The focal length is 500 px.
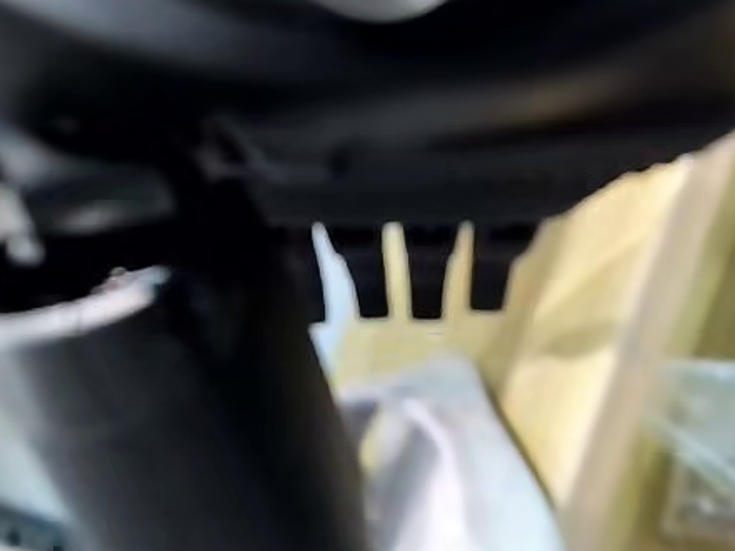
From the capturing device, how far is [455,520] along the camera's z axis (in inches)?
5.50

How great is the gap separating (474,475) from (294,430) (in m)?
0.112

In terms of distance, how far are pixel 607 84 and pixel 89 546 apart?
7.9cm

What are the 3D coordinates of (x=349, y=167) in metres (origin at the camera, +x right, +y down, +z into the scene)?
(-0.002, -0.012, 0.058)

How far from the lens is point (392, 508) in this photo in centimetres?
19.1

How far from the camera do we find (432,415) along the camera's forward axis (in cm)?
20.1

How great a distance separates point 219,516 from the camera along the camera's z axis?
60 millimetres

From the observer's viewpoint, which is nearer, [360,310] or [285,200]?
[285,200]

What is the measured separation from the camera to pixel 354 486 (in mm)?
74

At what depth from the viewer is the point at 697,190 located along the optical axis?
5.51 inches

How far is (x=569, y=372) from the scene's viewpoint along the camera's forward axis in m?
0.157

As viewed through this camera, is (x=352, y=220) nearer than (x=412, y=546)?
Yes

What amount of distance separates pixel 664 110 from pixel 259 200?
0.048 metres

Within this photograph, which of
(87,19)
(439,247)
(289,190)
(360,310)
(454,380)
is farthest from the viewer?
(454,380)

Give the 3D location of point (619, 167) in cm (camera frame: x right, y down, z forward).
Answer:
(3.0, -1.3, 5.8)

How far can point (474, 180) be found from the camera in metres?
0.061

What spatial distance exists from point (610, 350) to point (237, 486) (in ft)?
0.391

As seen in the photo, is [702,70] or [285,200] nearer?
[702,70]

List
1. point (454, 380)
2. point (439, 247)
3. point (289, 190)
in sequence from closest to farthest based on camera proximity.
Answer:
point (289, 190)
point (439, 247)
point (454, 380)

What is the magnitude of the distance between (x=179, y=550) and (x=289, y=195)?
4.5cm

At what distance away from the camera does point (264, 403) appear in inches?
2.39

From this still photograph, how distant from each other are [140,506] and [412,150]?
0.050 m

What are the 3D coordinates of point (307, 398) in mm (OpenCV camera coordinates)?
(-8, 16, 66)
